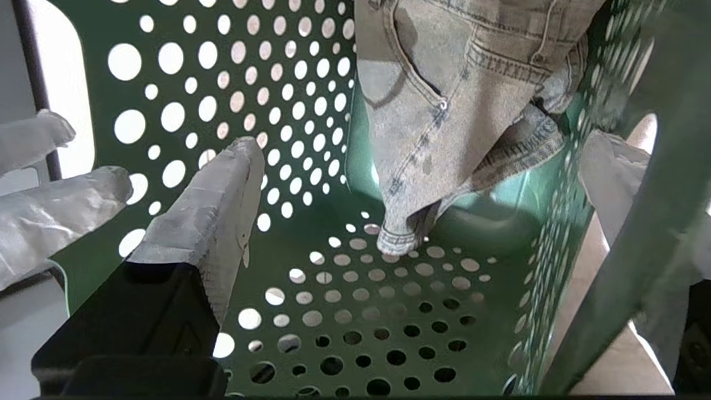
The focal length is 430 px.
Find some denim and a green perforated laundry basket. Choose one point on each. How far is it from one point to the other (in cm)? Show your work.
Denim: pixel (473, 22), depth: about 29.8 cm
Green perforated laundry basket: pixel (206, 7), depth: about 27.4 cm
Difference across the image: about 17.5 cm
Depth difference = 29.8 - 27.4 = 2.4 cm
Straight-line distance = sqrt(difference across the image^2 + depth difference^2) = sqrt(17.5^2 + 2.4^2) = 17.7 cm
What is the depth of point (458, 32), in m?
0.31
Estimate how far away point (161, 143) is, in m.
0.25
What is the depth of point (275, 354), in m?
0.30
